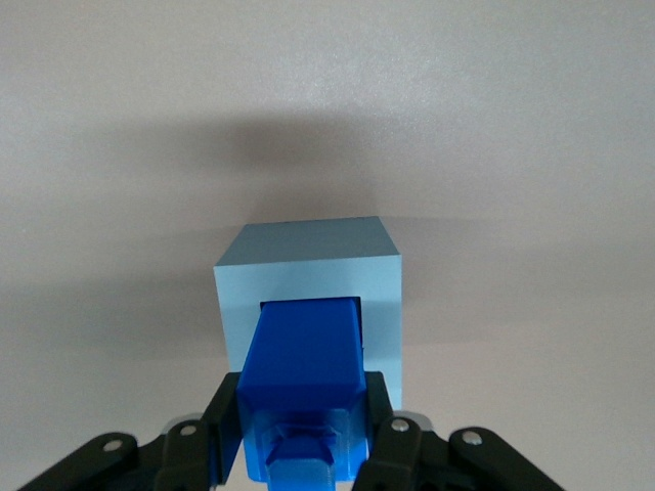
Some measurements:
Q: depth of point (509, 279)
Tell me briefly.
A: Maybe 27.8 cm.
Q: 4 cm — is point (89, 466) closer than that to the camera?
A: No
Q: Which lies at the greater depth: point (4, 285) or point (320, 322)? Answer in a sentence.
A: Point (4, 285) is farther.
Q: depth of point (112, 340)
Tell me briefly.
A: Around 28.7 cm.
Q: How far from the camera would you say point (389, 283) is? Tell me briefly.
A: 19.2 cm.
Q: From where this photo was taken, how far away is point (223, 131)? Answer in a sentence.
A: That's 24.4 cm.
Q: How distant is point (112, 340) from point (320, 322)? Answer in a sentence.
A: They're about 19.4 cm apart.
